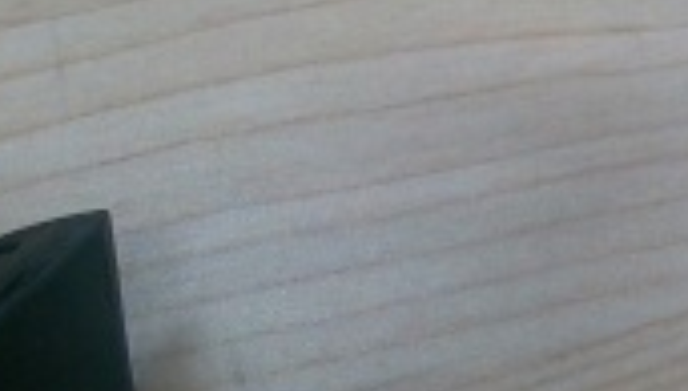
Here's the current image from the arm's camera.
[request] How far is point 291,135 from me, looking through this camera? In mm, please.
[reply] 112 mm.
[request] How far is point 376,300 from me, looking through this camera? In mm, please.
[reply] 101 mm.
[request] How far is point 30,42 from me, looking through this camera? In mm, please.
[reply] 124 mm.
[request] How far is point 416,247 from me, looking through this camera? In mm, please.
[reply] 103 mm.
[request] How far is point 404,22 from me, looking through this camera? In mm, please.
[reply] 119 mm.
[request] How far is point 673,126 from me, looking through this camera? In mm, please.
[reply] 106 mm.
